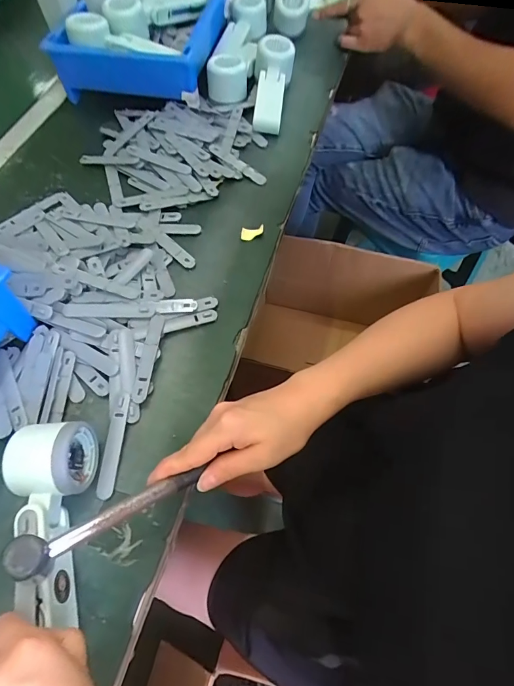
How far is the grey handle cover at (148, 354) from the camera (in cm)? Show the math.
Edges: (158, 314), (137, 404)
True size ≈ 9.3 cm
Apparent size = √((158 - 137)² + (404 - 314)²) = 92 px
Focal length ≈ 390 px
Depth = focal length × true size / apparent size = 390 × 9.3 / 92 = 39.4 cm
